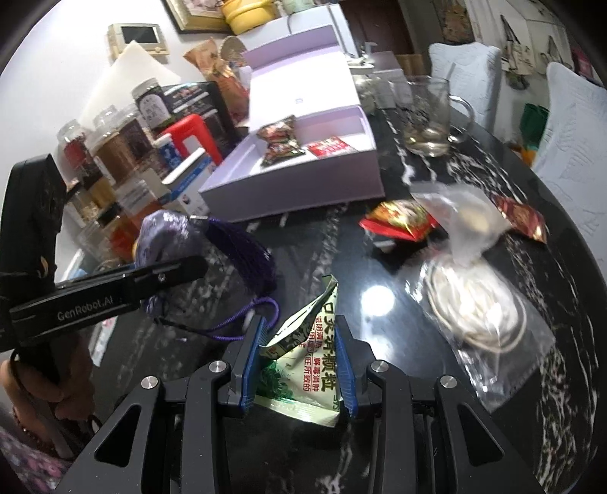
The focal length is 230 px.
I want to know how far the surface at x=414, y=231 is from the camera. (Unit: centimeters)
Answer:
15.4 cm.
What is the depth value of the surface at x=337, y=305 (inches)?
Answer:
6.7 in.
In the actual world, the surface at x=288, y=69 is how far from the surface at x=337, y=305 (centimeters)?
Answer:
50.6 cm.
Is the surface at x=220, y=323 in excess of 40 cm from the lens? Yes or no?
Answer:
No.
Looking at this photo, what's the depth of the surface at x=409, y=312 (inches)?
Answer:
5.8 in.
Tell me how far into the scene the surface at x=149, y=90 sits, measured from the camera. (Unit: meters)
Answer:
0.277 m.
